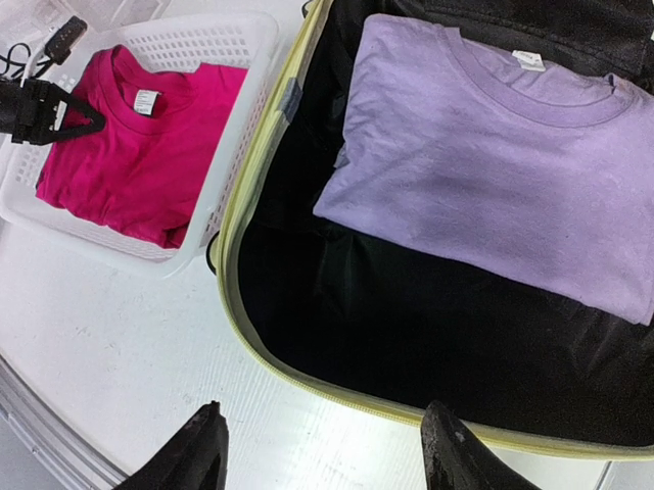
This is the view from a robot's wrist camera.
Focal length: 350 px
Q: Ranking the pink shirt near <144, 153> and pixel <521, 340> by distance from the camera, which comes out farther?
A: the pink shirt near <144, 153>
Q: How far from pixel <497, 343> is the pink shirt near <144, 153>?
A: 415 mm
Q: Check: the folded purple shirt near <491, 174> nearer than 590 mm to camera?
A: yep
